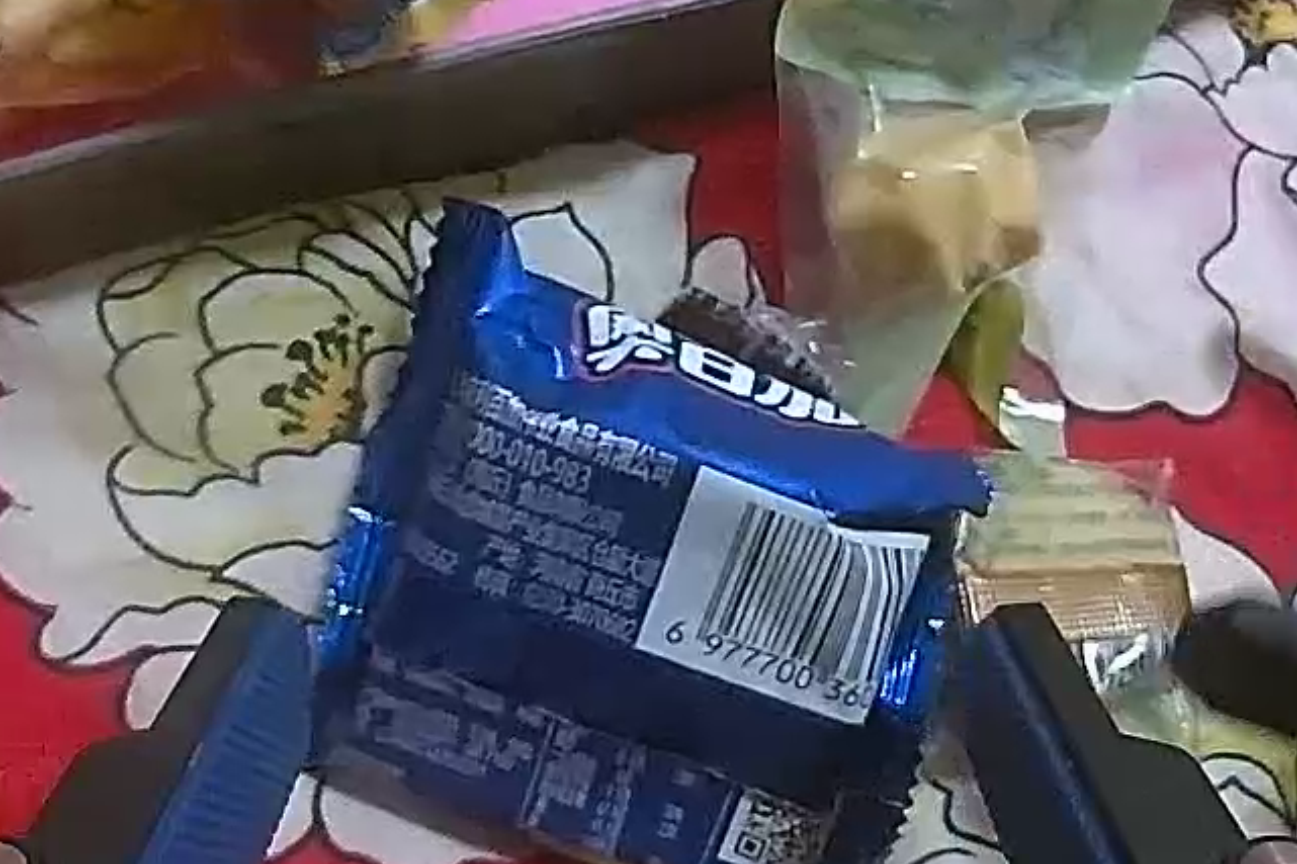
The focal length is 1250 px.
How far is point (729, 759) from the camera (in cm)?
12.8
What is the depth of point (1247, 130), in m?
0.209
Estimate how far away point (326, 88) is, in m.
0.139
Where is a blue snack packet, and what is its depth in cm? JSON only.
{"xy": [634, 595], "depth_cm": 12.7}
